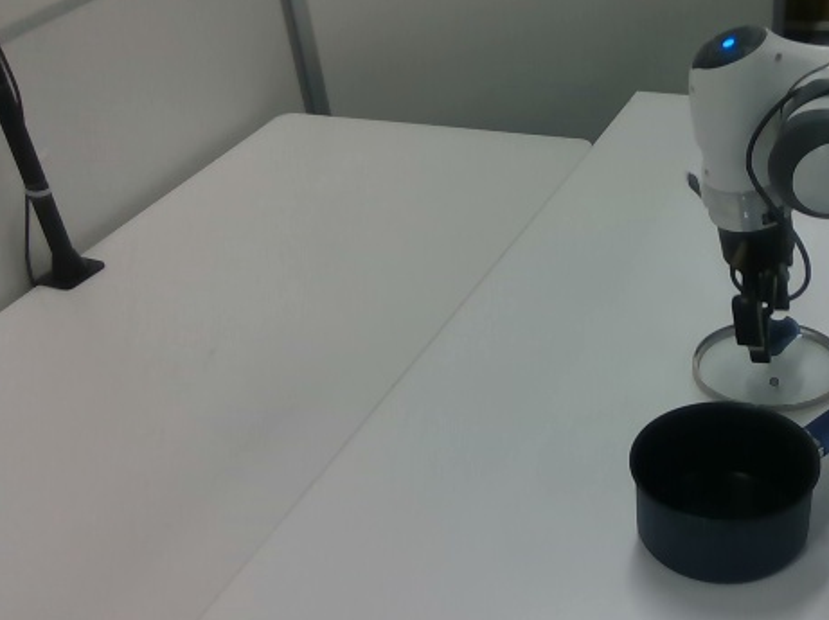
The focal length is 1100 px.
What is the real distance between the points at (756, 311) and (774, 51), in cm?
25.9
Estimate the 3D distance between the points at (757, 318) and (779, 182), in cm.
19.6
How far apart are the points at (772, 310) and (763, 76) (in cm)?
26.1
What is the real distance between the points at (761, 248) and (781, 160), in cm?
16.8
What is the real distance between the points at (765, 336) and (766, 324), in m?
0.01
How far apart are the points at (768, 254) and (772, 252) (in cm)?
0.4
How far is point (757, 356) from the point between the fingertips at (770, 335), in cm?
5.6
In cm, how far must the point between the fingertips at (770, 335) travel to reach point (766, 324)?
7.1
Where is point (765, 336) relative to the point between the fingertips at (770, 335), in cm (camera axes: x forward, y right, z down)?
-6.8, -1.8, 0.5
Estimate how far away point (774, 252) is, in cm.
109.4
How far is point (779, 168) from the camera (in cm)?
93.4
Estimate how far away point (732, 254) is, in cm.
110.7
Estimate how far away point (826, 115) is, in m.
0.91
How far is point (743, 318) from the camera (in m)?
1.12
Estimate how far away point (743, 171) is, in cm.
102.5
